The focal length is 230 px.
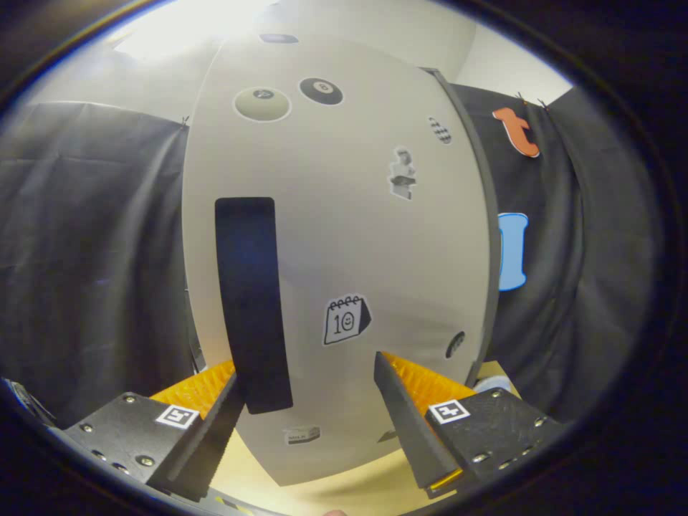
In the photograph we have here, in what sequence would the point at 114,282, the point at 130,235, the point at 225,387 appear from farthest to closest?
1. the point at 130,235
2. the point at 114,282
3. the point at 225,387

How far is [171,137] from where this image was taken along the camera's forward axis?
2.415ft

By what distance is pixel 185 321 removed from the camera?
0.846 meters

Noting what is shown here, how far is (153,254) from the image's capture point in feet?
2.336

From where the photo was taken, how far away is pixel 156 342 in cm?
69.3

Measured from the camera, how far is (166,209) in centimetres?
76.3

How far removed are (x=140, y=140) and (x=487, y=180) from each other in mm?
1215

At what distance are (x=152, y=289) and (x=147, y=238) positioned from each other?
0.238m

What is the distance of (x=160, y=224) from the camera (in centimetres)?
74.0

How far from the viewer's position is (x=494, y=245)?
298 mm

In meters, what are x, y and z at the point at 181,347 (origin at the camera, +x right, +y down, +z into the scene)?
(-0.730, 0.468, 0.811)

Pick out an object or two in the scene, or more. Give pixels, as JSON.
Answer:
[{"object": "light wooden table", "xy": [352, 494]}, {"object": "tall dark handle", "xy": [251, 301]}, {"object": "calendar sticker", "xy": [345, 319]}, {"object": "cabinet door", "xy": [352, 237]}]

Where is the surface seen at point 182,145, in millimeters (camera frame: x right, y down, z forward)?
(-736, -630, 794)

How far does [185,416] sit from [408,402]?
0.308ft

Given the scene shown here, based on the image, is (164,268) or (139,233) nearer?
(139,233)

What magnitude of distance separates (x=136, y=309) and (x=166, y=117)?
1036 mm

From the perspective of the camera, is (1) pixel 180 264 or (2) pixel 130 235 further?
(1) pixel 180 264

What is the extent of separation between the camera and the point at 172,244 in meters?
0.798
